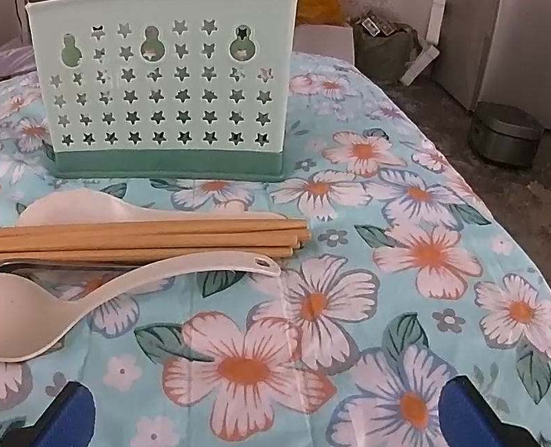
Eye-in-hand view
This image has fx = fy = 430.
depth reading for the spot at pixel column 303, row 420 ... 16.0 cm
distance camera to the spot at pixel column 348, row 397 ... 17.1 cm
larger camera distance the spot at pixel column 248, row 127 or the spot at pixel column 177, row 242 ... the spot at pixel column 248, row 127
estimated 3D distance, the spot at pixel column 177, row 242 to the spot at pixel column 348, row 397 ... 11.9 cm
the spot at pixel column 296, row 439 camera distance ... 15.3 cm
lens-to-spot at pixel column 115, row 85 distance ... 27.2 cm
